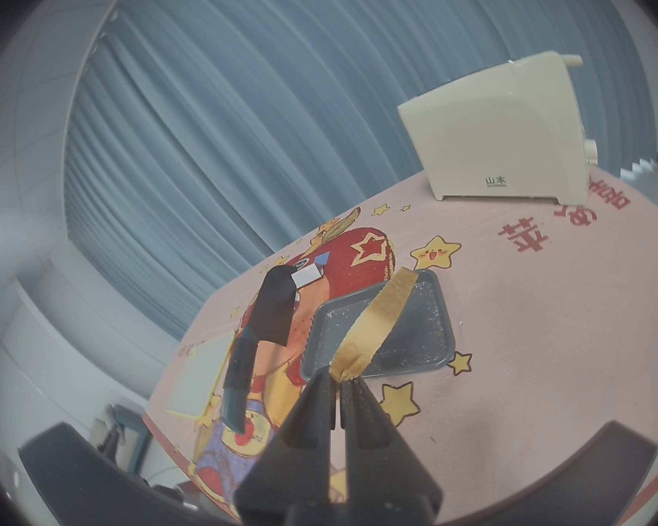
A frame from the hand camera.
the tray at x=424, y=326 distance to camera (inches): 6.2
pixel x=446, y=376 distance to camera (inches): 4.7
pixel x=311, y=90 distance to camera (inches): 26.5
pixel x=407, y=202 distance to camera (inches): 13.4
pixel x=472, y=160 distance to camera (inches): 7.5
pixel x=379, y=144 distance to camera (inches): 30.6
